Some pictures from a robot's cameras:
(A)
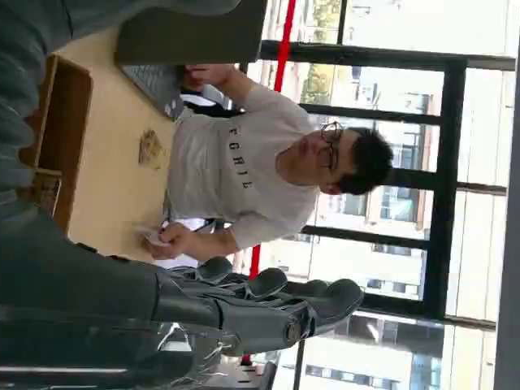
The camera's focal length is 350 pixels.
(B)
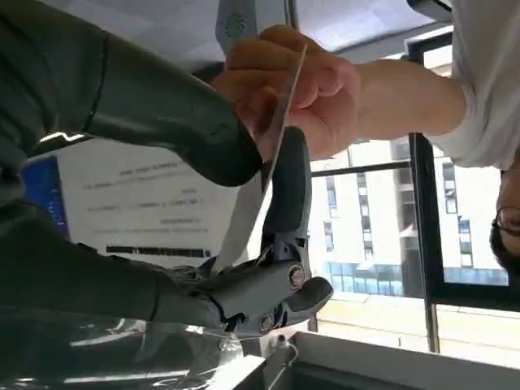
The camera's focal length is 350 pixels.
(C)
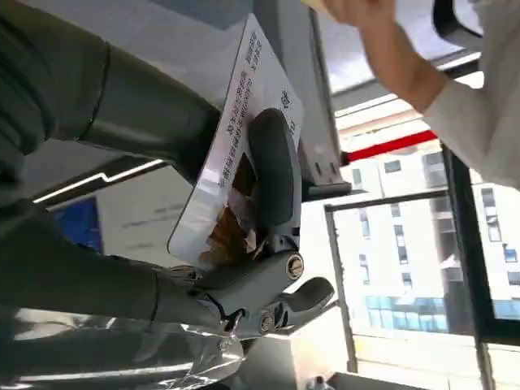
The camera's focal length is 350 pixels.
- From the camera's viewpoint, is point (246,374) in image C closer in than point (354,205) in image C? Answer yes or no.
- yes
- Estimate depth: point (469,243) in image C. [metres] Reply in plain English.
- The depth is 2.99 m.
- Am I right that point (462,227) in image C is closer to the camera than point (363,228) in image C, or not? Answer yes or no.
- yes
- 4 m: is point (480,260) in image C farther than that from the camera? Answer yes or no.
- no
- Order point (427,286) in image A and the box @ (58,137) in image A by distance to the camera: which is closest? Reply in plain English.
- The box @ (58,137) in image A is closest.
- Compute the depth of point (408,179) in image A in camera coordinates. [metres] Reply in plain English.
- I'd estimate 3.42 m.
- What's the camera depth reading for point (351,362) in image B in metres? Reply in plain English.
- I'd estimate 3.35 m.
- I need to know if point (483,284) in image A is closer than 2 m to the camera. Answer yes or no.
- no
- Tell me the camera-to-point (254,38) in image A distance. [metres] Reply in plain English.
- I'd estimate 0.52 m.
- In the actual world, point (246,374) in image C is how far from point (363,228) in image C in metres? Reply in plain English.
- Looks like 1.94 m.
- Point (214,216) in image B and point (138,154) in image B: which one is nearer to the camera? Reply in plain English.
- Point (214,216) in image B is closest.
